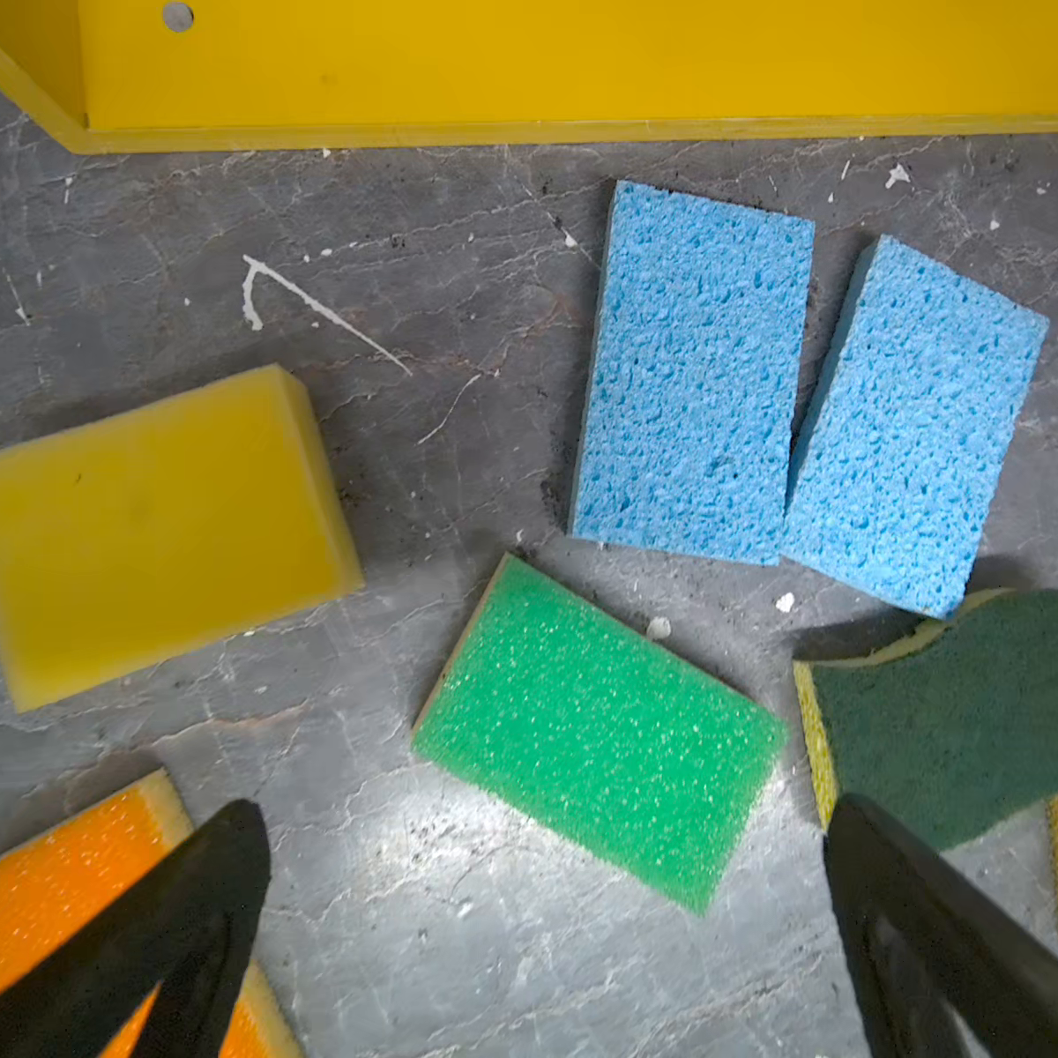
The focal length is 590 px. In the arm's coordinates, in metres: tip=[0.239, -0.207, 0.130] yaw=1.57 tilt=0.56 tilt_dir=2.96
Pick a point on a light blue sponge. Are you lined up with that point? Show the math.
Light blue sponge: at (706, 266)
Where the gripper would land: (508, 695)
Error right in the image: about 0.072 m
Error up in the image: about 0.141 m
Image right, in the arm's axes = (cos(yaw), sin(yaw)) = (cos(1.57), sin(1.57)) = (0.001, 1.000)
Image up, in the arm's axes = (-sin(yaw), cos(yaw)) = (-1.000, 0.001)
Move = error right * image right + error up * image up = 0.072 * (0.001, 1.000) + 0.141 * (-1.000, 0.001) = (-0.141, 0.072) m
Goal = tip + move = (0.239, -0.207) + (-0.141, 0.072) = (0.098, -0.135) m
Length of the move = sqrt((-0.141)^2 + 0.072^2) = 0.158 m
Lined up (within 0.02 m)? 0.158 >= 0.02, so no
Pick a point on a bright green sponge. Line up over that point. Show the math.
Bright green sponge: at (571, 718)
Where the gripper would land: (508, 695)
Error right in the image: about 0.021 m
Error up in the image: about -0.008 m
Image right, in the arm's axes = (cos(yaw), sin(yaw)) = (cos(1.57), sin(1.57)) = (0.001, 1.000)
Image up, in the arm's axes = (-sin(yaw), cos(yaw)) = (-1.000, 0.001)
Move = error right * image right + error up * image up = 0.021 * (0.001, 1.000) + (-0.008) * (-1.000, 0.001) = (0.008, 0.021) m
Goal = tip + move = (0.239, -0.207) + (0.008, 0.021) = (0.247, -0.186) m
Length of the move = sqrt(0.008^2 + 0.021^2) = 0.022 m
Lined up before the move (within 0.02 m)? 0.022 >= 0.02, so no
